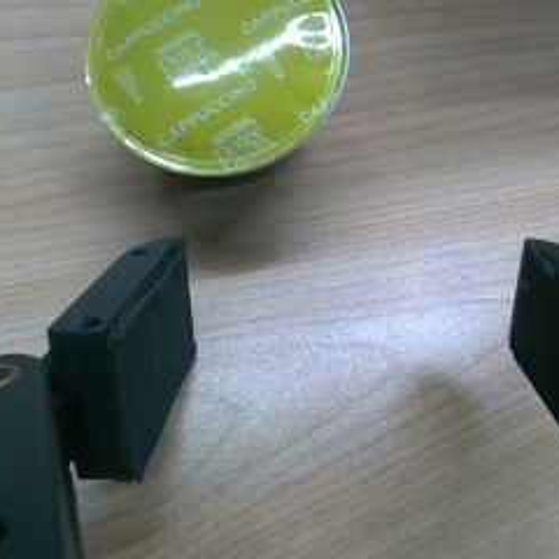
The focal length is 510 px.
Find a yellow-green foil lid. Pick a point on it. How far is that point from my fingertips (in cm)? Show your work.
Where the fingertips would meet: pixel (343, 257), depth ≈ 10.8 cm
Yellow-green foil lid: pixel (217, 73), depth ≈ 10.2 cm
Forward = object depth − fingertip depth = 10.2 − 10.8 = -0.6 cm
Right of the fingertips ≈ -2.6 cm
Down from the fingertips ≈ -3.7 cm
Distance = √(forward² + right² + down²) = √((-0.6)² + (-2.6)² + (-3.7)²) = 4.6 cm
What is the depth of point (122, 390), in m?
0.067
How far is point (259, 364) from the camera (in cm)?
10.6
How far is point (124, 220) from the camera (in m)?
0.117
